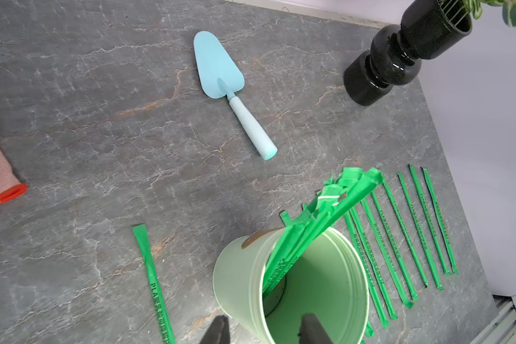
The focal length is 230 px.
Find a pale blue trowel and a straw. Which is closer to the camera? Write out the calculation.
Pale blue trowel: pixel (220, 75), depth ≈ 35.4 cm
Straw: pixel (139, 229), depth ≈ 27.4 cm
Depths: 27.4 < 35.4
Closer: straw
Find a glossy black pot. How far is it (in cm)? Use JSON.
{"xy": [436, 20], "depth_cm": 32.8}
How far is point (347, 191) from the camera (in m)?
0.14
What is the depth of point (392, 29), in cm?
40.0
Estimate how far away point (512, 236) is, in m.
0.54
